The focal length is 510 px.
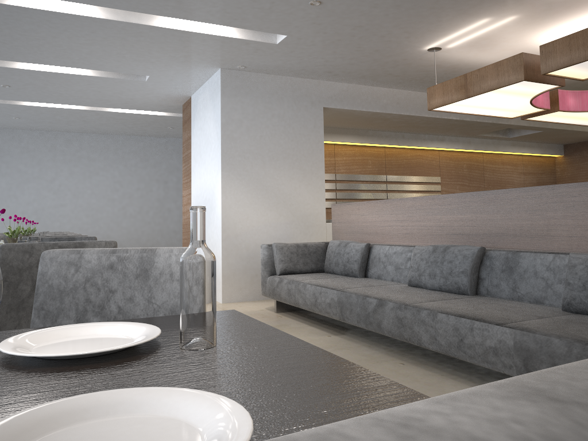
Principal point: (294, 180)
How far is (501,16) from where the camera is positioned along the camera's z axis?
13.9ft

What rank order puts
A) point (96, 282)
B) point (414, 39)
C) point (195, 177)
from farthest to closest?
point (195, 177), point (414, 39), point (96, 282)

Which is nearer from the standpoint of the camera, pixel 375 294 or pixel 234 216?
pixel 375 294

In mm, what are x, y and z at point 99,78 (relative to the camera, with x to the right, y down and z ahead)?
(-2217, -1162, 5774)

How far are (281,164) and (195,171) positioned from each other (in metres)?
1.28

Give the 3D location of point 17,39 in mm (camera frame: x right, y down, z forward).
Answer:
(-2474, -1263, 4542)

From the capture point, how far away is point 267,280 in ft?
15.6

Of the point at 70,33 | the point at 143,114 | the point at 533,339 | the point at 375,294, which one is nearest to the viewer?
the point at 533,339

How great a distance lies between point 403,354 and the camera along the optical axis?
3.12m

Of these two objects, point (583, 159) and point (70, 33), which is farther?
point (583, 159)

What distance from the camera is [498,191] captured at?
332 centimetres

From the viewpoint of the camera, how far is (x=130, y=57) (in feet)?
16.7

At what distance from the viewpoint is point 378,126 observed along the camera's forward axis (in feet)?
23.9

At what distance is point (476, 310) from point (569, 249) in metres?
0.72

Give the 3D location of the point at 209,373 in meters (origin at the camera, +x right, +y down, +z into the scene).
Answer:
(-0.10, 0.22, 0.59)

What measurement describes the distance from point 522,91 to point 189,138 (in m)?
4.08

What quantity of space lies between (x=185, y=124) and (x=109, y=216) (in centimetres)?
321

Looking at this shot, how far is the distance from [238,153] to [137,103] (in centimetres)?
226

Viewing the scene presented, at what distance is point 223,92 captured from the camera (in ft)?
18.0

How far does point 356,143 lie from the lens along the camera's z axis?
24.6 feet

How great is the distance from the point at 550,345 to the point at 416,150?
6.29 meters

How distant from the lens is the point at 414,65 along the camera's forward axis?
5.52 m

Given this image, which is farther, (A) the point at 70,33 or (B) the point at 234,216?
(B) the point at 234,216
